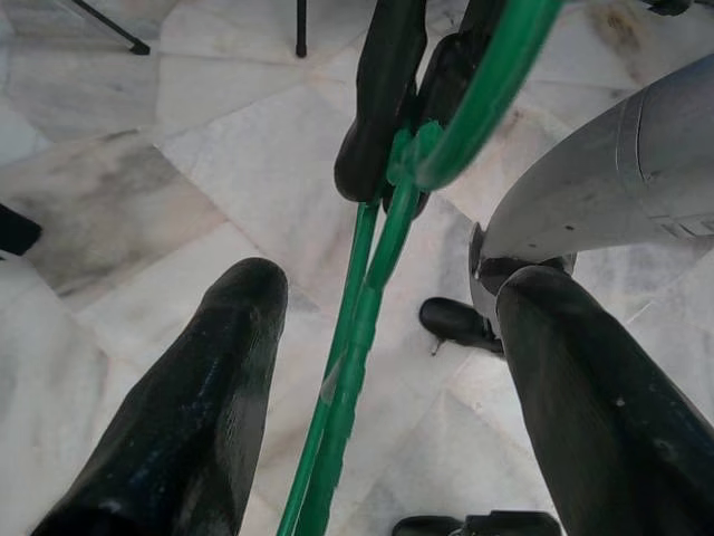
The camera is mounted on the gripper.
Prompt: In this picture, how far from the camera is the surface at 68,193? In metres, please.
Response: Approximately 0.848 m.

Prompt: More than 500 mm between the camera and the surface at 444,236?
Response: Yes

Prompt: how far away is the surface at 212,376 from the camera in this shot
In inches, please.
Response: I'd estimate 2.4 in.

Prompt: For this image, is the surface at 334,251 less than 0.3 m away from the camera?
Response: No

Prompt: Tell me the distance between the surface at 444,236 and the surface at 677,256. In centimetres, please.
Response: 43.3 cm

